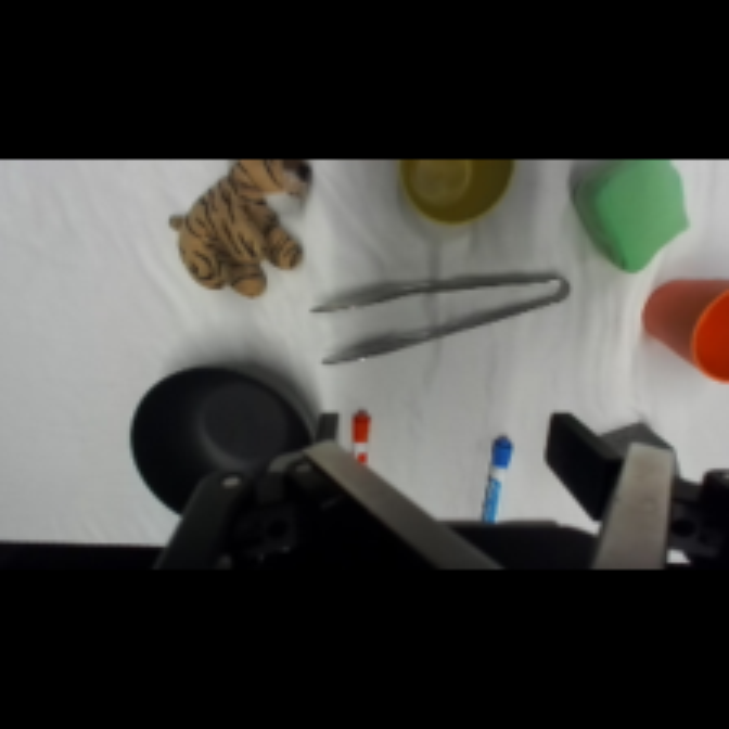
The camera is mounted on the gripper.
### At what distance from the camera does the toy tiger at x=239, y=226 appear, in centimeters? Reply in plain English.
Along the camera's viewing axis, the toy tiger at x=239, y=226 is 29.6 centimeters out.

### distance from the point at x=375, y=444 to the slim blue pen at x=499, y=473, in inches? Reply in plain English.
From the point at x=375, y=444 to the slim blue pen at x=499, y=473 it is 5.3 inches.

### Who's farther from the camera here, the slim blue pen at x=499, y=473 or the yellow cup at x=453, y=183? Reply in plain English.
Of the slim blue pen at x=499, y=473 and the yellow cup at x=453, y=183, the one sitting further away is the slim blue pen.

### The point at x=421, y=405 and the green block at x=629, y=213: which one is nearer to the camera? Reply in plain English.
The point at x=421, y=405 and the green block at x=629, y=213 differ in depth, and the closer of them is the green block at x=629, y=213.

